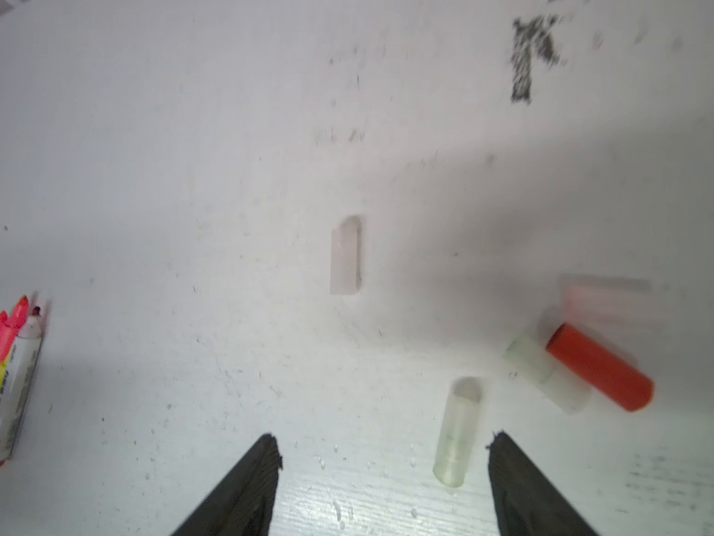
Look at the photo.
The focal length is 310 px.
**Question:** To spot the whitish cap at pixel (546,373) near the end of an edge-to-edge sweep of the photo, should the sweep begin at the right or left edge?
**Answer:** Left

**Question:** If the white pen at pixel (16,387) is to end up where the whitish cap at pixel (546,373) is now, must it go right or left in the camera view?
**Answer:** Right

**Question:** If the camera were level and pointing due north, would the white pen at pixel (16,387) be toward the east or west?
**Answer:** West

